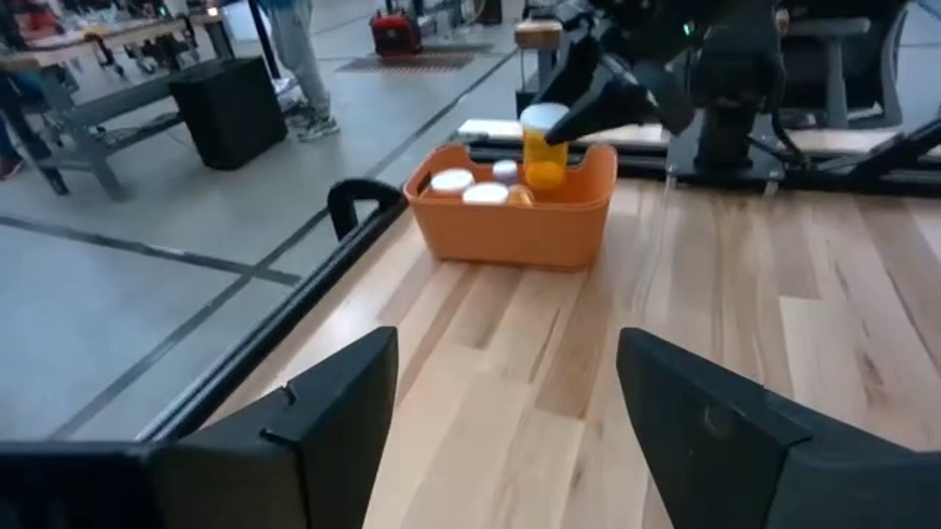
Q: Is the orange bin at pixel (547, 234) leftward or rightward of the gripper? Reply in plain English.
A: The lateral correction needed for the orange bin is to the right.
Q: How far must the jaws travel forward to reach the level of the orange bin? Reply in plain English.
A: Along where the gripper points, the separation between its tips and the orange bin is 32.3 cm.
Q: distance from fingertips to the white cap at pixel (488, 193)? Reply in plain English.
A: The straight-line distance between the gripper tips and the white cap at pixel (488, 193) is 37.3 cm.
